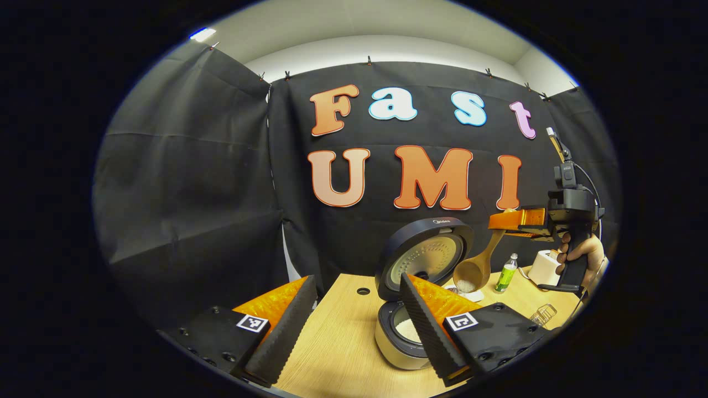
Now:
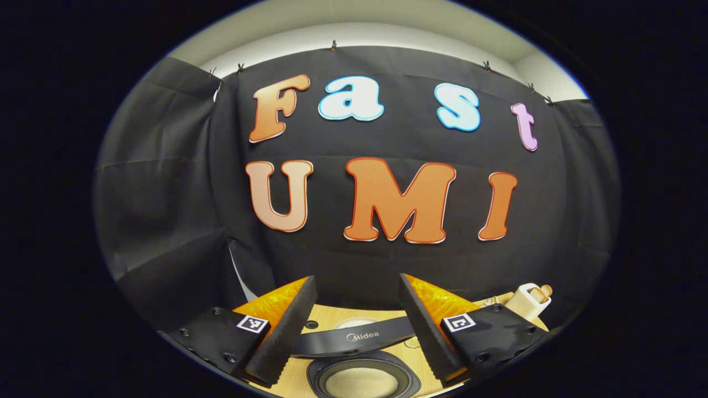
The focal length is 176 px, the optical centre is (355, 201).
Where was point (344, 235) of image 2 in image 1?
[394, 205]
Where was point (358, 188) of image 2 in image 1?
[404, 167]
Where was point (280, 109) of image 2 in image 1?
[337, 111]
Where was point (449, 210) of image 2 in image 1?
[471, 183]
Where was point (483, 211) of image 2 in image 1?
[497, 185]
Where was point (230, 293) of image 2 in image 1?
[276, 269]
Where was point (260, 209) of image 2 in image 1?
[320, 190]
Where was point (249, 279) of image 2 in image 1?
[297, 257]
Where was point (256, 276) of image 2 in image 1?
[303, 254]
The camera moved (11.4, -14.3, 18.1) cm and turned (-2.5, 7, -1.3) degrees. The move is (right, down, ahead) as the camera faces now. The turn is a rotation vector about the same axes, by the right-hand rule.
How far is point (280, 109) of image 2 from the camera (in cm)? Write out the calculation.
Same point in image 1: (337, 111)
Lens distortion: too large to triangulate
Estimated depth ≈ 54.4 cm
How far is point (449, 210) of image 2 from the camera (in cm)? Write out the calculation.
Same point in image 1: (471, 183)
Lens distortion: too large to triangulate
Estimated depth ≈ 53.4 cm
